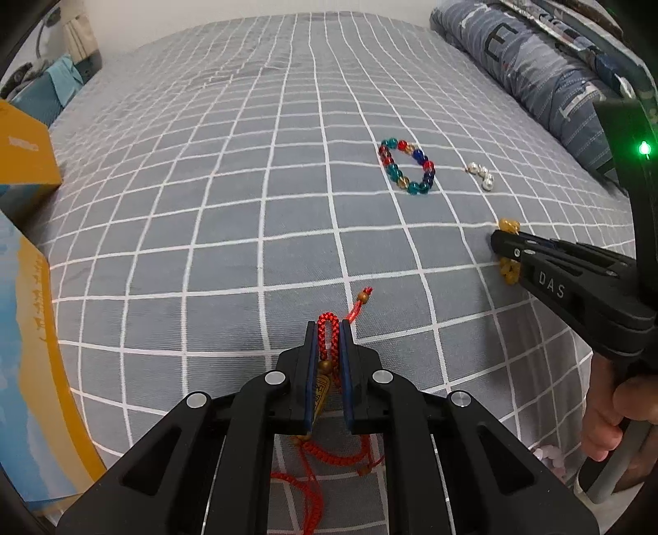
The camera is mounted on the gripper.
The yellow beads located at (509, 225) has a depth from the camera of 16.2 cm.
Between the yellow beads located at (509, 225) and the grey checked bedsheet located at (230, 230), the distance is 21.2 cm.
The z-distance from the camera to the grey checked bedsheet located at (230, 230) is 16.4 cm.
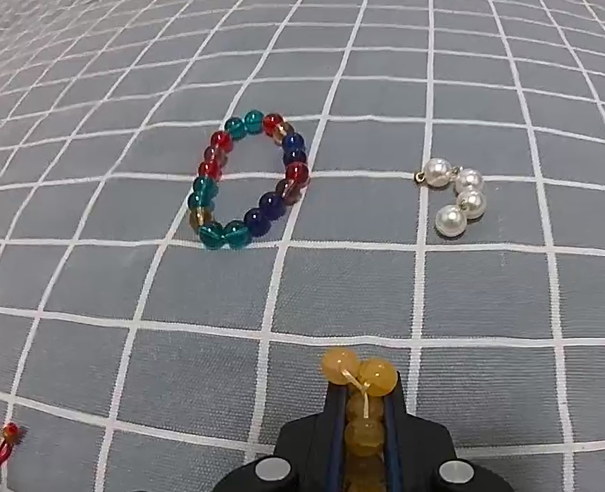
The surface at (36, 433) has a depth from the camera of 12.8 cm.
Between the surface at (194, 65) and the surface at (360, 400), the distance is 23.2 cm.
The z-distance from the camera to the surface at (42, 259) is 17.5 cm.
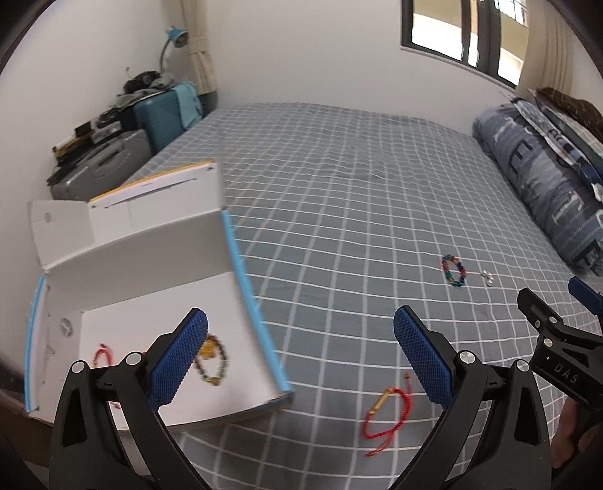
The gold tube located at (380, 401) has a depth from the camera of 21.7 cm.
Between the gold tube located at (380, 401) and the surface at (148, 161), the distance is 98.8 cm.
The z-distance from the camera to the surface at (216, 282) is 34.4 cm.
